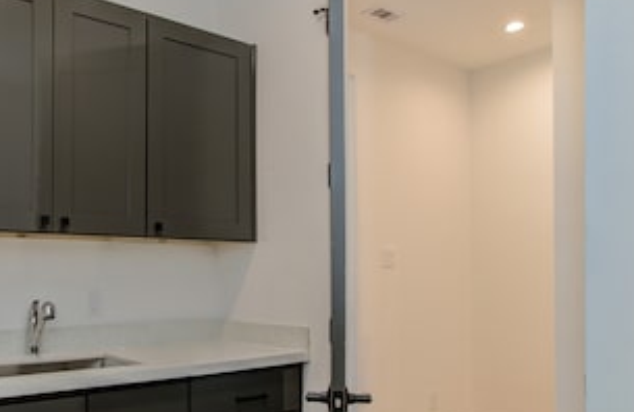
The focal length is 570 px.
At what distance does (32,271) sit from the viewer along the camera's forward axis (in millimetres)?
2225

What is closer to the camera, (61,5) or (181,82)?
(61,5)

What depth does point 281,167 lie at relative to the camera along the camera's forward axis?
8.62 feet

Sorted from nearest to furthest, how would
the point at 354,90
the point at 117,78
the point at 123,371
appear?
the point at 123,371 → the point at 117,78 → the point at 354,90

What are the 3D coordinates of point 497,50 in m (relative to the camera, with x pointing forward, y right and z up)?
(4.20, 1.15, 1.00)

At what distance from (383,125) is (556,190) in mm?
1242

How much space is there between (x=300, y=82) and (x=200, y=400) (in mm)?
1410

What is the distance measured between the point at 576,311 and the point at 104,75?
2359 millimetres

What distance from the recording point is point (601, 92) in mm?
1686

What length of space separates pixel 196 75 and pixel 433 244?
7.39ft

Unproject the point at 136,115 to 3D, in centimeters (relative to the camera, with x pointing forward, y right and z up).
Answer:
(230, -75, 37)

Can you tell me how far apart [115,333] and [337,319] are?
1624 mm

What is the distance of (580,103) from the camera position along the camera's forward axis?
2887 millimetres

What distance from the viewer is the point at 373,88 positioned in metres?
3.81

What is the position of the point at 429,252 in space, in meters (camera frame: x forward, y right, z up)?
(4.12, 0.74, -0.34)

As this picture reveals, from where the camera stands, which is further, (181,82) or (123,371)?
(181,82)

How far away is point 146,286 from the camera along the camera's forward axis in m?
2.62

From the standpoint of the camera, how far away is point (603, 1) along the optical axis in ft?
5.58

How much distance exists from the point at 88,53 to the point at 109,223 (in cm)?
66

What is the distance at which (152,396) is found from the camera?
1.87 meters

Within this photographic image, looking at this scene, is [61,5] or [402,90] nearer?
[61,5]

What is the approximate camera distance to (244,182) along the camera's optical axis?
268 cm

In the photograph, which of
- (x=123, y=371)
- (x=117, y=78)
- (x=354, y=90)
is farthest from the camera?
(x=354, y=90)
